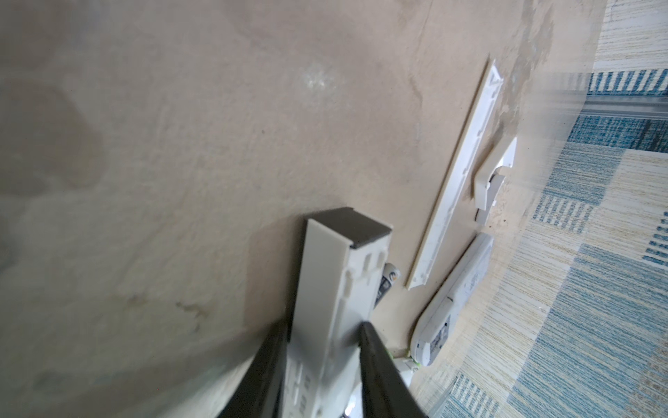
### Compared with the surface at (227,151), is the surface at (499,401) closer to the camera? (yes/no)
no

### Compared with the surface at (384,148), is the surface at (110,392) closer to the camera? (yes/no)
yes

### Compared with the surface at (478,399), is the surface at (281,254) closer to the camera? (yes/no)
yes

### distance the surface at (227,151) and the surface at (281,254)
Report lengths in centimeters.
4.0

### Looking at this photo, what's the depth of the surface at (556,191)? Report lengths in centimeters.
57.5

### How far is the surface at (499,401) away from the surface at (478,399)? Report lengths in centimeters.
4.6

